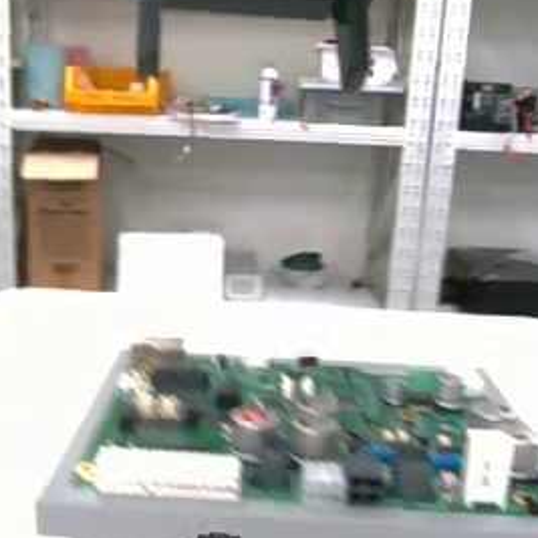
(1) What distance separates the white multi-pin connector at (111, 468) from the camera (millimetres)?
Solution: 298
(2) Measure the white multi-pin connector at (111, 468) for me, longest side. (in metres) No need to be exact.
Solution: 0.06
